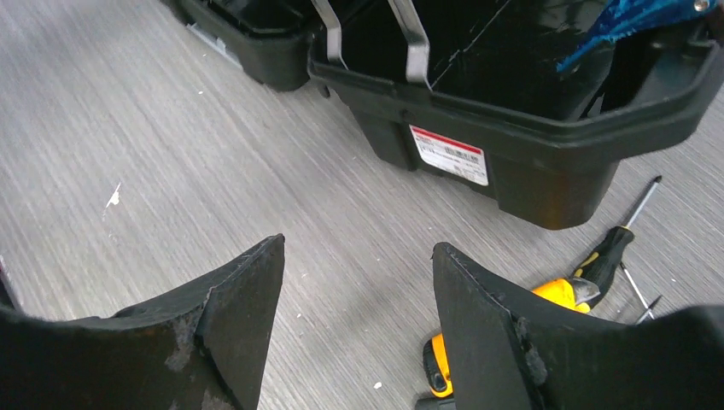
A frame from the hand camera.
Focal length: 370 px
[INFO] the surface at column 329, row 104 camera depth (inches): 14.2
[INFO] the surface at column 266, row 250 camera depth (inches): 5.0
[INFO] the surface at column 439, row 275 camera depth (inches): 5.4
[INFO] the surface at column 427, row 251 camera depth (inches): 12.4
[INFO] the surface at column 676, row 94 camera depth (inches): 5.9
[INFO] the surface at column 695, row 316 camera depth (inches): 1.4
